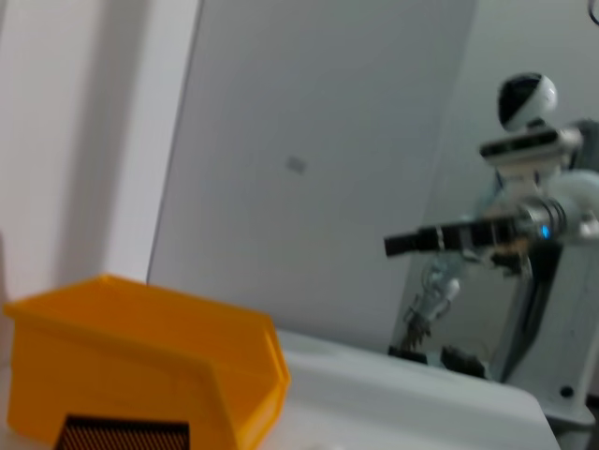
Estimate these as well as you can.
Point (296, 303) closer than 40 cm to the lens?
No

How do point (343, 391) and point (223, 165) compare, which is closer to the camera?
Point (343, 391)

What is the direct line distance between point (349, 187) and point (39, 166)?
43.6 cm

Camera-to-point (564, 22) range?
236.7 cm

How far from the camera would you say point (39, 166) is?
56.0 cm

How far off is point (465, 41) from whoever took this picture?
77.8 cm

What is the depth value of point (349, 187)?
84.4 cm

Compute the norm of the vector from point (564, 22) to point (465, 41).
191.3 cm

